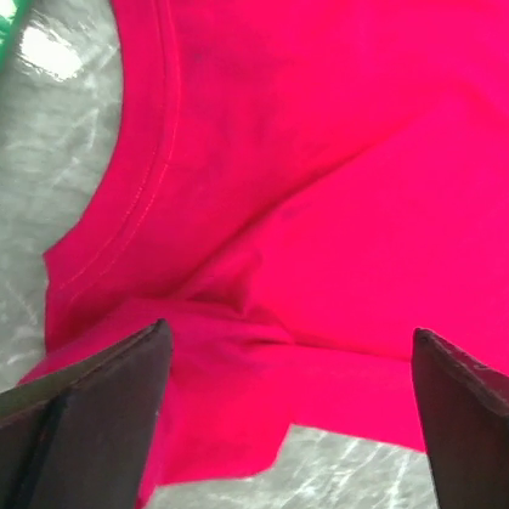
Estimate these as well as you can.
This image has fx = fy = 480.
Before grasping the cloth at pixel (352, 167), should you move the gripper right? Yes.
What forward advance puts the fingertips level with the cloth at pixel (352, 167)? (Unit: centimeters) 18 centimeters ahead.
